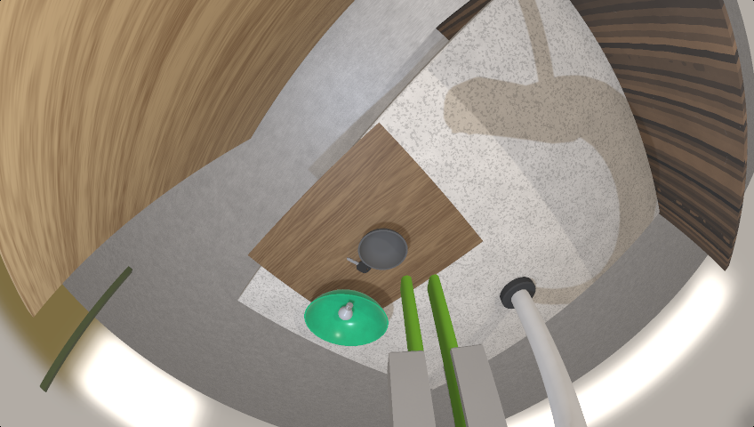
The left/right displacement of the key relative to the tool tip is 51 mm left.
For the TCP to aim directly at the bulb, the required in-plane correction is 86 mm left and 339 mm down.
For the fingertips to be even with the bulb, the arm must advance 249 mm.
Out of point <334, 239> and point <569, 100>, the TCP is closer to point <334, 239>.
Aiming the tool tip at point <461, 77> without moving forward requires 108 mm right and 115 mm up.
The sideways correction needed to align the end effector with the bowl seen at <382, 249> is 8 mm left.
